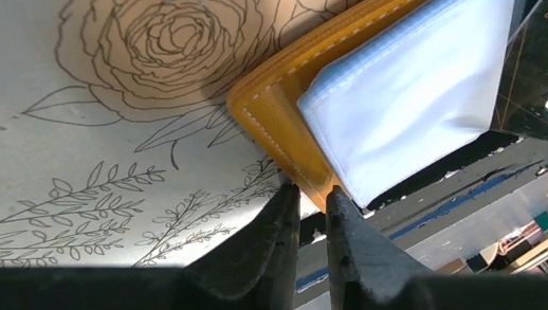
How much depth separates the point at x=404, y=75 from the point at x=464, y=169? The gap is 13.4 centimeters.
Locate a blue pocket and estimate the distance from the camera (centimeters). x=405, y=98, 11.3 centimeters
